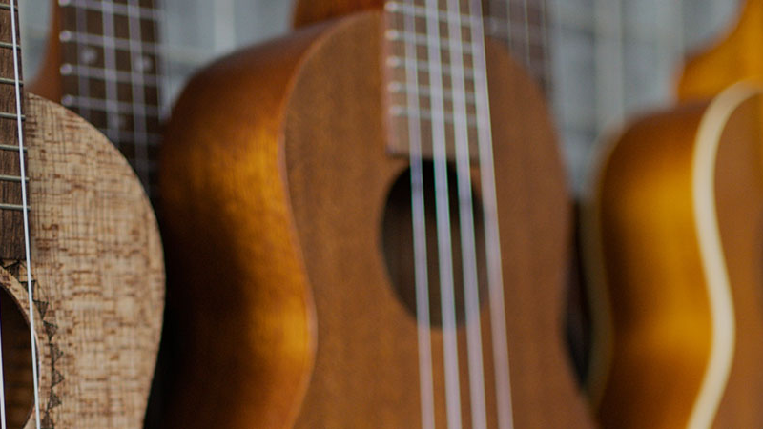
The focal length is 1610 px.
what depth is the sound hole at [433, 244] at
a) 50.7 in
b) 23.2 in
b
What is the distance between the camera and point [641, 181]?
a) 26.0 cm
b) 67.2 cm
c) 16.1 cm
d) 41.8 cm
b
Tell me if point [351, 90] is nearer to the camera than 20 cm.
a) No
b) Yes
a
